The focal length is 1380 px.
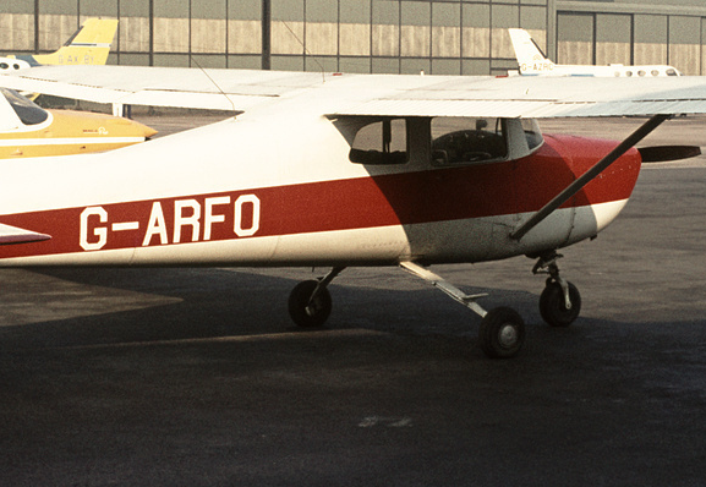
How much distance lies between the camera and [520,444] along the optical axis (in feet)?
27.2

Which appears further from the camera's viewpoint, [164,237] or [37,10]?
[37,10]

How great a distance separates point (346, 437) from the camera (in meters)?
8.43

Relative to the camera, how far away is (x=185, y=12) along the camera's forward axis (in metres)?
73.4

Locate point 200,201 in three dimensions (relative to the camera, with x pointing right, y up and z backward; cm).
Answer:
(-111, 31, -1003)

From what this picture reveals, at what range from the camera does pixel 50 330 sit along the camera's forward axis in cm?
1212

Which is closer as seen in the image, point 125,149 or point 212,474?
point 212,474

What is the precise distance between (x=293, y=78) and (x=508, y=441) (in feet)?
21.6

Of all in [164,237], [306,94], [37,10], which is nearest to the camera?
[164,237]

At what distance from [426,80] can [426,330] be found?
2.21 metres

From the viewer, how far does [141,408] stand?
9129 millimetres

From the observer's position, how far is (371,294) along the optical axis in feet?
47.2

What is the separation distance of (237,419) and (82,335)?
3.45 m

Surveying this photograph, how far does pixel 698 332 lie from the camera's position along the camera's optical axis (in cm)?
1224

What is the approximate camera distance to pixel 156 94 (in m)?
13.8

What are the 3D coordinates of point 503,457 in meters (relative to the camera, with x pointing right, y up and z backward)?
(0.86, -1.23, -8.02)

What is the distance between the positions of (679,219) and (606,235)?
9.37ft

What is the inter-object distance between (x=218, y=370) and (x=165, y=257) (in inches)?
40.8

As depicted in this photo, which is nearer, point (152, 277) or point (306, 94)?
point (306, 94)

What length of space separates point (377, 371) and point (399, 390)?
2.27 feet

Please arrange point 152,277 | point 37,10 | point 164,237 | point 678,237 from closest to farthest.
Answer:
point 164,237 → point 152,277 → point 678,237 → point 37,10

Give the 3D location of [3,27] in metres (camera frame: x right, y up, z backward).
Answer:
(-17.44, 10.76, -68.07)

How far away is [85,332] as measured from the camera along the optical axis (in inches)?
476
